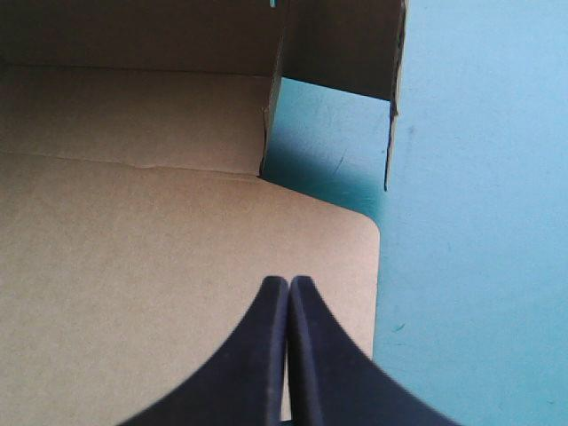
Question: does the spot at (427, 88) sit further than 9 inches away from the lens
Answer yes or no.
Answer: yes

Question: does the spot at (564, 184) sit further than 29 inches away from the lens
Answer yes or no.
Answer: no

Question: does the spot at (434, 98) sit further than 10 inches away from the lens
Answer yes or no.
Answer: yes

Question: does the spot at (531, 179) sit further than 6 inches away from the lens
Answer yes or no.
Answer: yes

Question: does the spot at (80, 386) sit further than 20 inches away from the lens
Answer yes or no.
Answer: no

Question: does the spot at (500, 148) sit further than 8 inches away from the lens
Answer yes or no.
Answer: yes

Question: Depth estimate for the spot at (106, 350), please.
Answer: Along the camera's viewing axis, the spot at (106, 350) is 11.1 inches out.

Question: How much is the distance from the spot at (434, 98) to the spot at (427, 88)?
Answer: The vector from the spot at (434, 98) to the spot at (427, 88) has a length of 0.6 inches.

